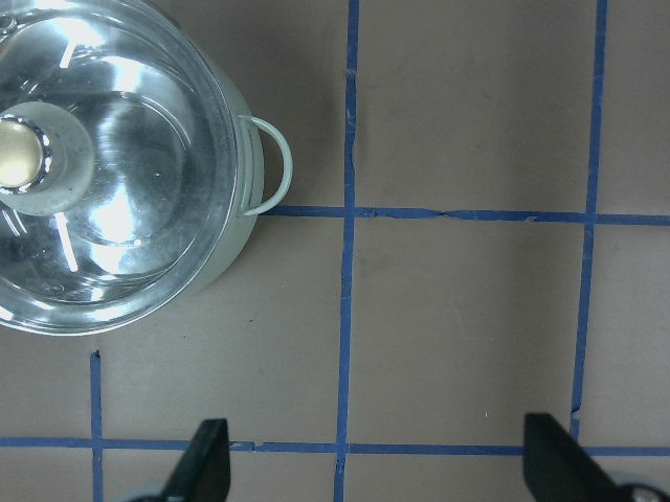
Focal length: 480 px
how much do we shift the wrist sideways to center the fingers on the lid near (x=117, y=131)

left: 18 cm

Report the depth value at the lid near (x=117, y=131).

about 37 cm

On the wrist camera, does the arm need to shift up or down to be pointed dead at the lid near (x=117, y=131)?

up

